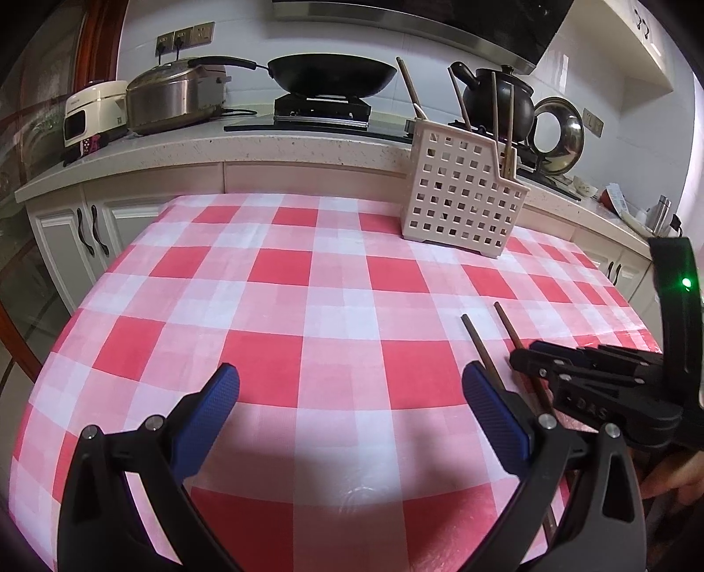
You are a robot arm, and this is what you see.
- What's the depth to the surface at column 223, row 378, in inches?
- about 3.9in
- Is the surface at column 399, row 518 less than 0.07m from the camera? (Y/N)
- N
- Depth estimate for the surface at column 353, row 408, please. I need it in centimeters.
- about 15.2cm
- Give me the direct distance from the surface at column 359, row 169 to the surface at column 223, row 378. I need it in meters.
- about 0.361m
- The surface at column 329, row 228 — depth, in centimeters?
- about 32.5cm
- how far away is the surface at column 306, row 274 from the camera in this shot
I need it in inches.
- about 9.8in
